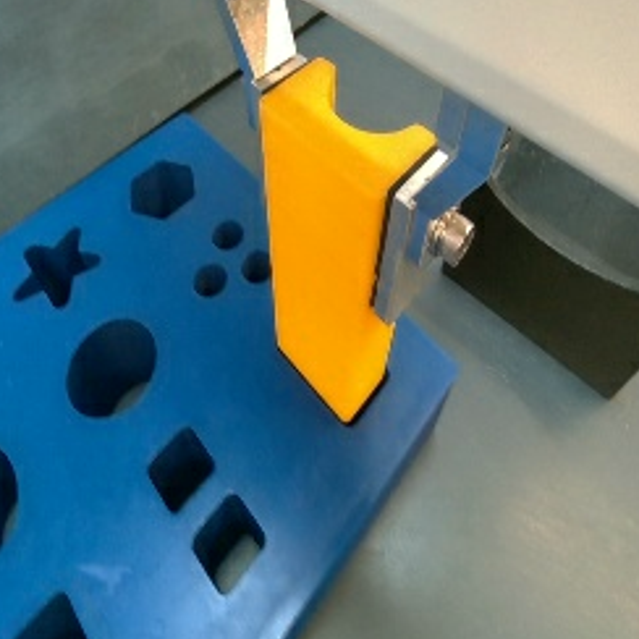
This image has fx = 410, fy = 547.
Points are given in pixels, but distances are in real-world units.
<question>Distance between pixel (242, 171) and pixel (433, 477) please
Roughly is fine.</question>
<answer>The 3D distance between pixel (242, 171) and pixel (433, 477) comes to 18 centimeters.</answer>
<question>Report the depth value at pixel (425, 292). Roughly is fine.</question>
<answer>Looking through the camera, pixel (425, 292) is about 28 centimeters away.</answer>
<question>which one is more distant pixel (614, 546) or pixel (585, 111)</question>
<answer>Out of pixel (614, 546) and pixel (585, 111), the one further from the camera is pixel (614, 546).</answer>
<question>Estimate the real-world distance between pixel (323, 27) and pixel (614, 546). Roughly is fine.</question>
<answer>From pixel (323, 27) to pixel (614, 546) it is 43 centimeters.</answer>
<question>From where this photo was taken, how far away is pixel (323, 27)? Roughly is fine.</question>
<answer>In camera coordinates, pixel (323, 27) has a depth of 45 centimeters.</answer>
